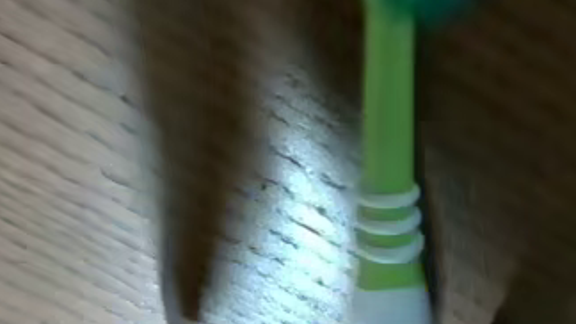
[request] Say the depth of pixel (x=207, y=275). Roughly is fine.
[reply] around 4 in
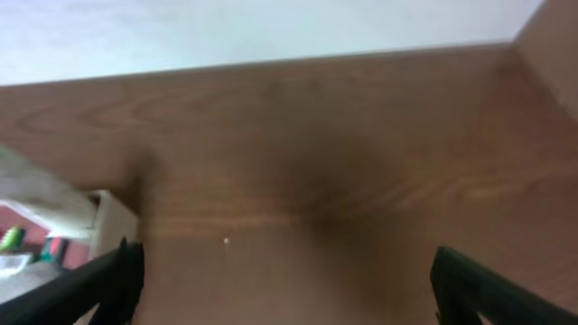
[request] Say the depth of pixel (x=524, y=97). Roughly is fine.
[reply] around 22 in
